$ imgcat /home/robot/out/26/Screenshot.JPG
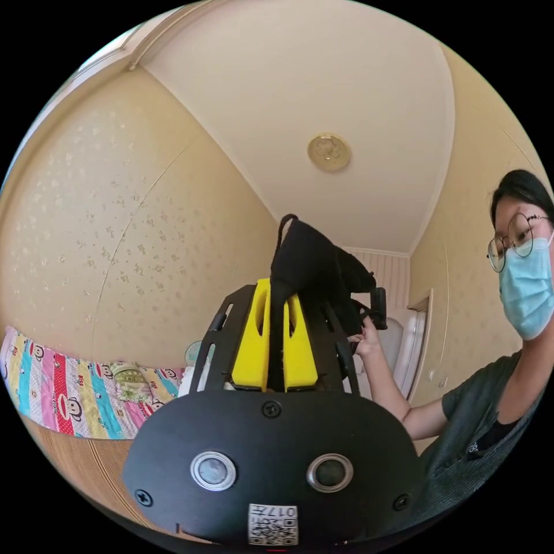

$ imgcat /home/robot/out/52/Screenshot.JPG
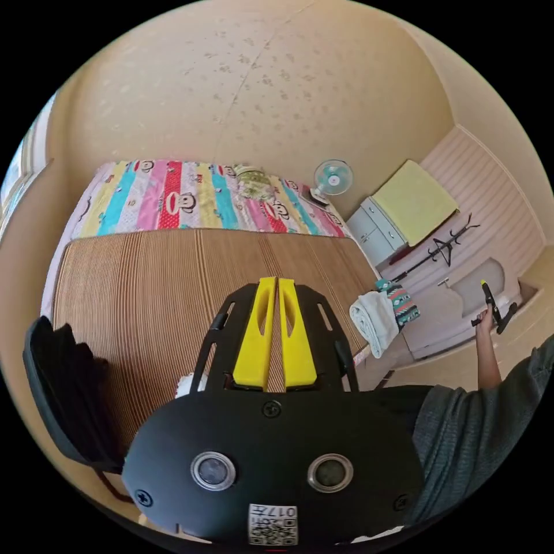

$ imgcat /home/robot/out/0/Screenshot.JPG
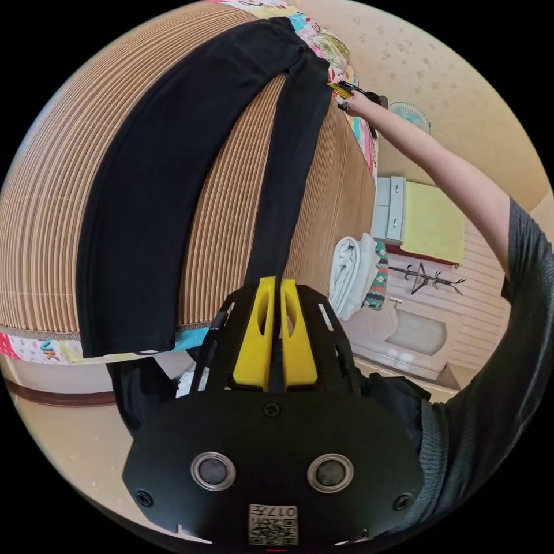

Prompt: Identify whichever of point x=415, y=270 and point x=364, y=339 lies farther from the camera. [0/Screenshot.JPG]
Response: Point x=364, y=339.

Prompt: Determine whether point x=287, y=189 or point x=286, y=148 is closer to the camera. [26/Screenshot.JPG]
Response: Point x=286, y=148.

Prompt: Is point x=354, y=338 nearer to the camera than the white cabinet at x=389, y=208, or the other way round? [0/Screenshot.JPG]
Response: The white cabinet at x=389, y=208.

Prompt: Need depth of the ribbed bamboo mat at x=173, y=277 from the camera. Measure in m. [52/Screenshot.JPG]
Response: About 0.53 m.

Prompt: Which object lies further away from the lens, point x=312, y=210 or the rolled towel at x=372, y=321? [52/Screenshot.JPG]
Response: Point x=312, y=210.

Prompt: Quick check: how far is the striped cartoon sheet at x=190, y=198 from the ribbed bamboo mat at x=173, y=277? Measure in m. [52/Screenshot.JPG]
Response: About 0.52 m.

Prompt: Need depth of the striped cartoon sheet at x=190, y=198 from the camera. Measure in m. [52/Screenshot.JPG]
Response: About 0.76 m.

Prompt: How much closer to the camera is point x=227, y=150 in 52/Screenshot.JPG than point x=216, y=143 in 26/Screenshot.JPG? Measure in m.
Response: 0.42 m.

